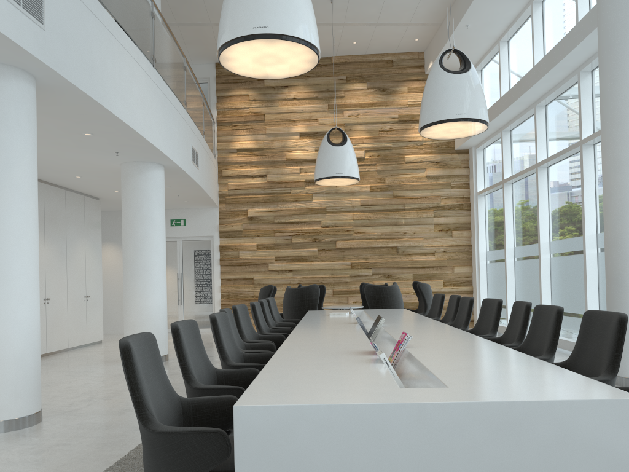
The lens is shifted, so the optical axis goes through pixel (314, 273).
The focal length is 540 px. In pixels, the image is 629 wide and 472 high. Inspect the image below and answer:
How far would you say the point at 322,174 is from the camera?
33.2 ft

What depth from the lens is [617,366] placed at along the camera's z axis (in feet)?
9.90

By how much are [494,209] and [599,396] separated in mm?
10805

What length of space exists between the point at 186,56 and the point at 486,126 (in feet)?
29.1

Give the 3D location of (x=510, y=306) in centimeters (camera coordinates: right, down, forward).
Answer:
(402, 67, 1120)

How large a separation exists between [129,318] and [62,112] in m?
3.42

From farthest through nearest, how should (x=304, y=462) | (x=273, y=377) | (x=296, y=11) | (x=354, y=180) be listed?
(x=354, y=180) > (x=296, y=11) > (x=273, y=377) > (x=304, y=462)

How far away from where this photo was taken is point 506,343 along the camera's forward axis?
4.99 metres

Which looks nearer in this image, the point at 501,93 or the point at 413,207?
the point at 501,93

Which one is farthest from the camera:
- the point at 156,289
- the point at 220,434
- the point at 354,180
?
the point at 354,180

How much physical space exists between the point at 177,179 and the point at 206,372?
7.05 meters

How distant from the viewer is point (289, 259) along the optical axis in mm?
13395

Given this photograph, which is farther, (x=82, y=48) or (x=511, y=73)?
(x=511, y=73)

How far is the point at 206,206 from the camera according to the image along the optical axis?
13290mm

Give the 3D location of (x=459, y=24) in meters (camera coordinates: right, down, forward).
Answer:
(2.84, -4.87, 10.65)

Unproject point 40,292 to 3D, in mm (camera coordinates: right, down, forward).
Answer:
(-4739, 320, 9434)

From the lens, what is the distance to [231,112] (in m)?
13.5

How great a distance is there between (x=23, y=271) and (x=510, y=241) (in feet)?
30.4

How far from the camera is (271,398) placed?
213 centimetres

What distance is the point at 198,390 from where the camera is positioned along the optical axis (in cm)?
303

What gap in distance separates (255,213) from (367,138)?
3298 millimetres

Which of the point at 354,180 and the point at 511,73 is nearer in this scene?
the point at 354,180

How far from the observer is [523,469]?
6.51ft
